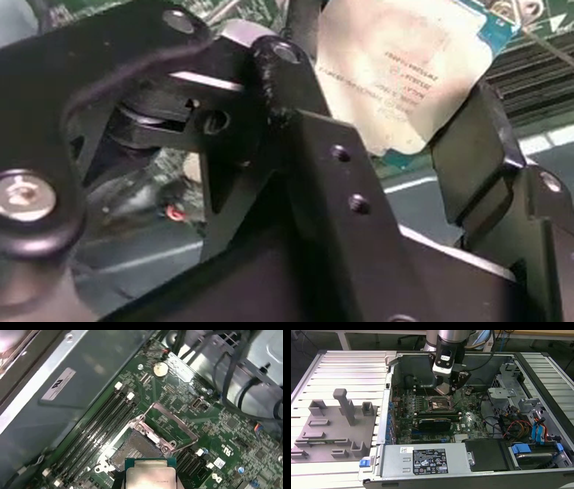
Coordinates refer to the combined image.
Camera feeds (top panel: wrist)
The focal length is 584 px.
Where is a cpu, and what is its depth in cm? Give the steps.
Position in the image: (397, 58)
Opposite edges: (319, 18), (464, 98)
Span in pixels = √((464 - 319)² + (98 - 18)²) = 166 px
True span ≈ 4.2 cm
Depth = focal length × true span / span in pixels = 584 × 4.2 / 166 = 14.8 cm
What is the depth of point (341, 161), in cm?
8.7
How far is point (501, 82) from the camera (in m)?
0.25
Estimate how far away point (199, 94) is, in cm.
10.3
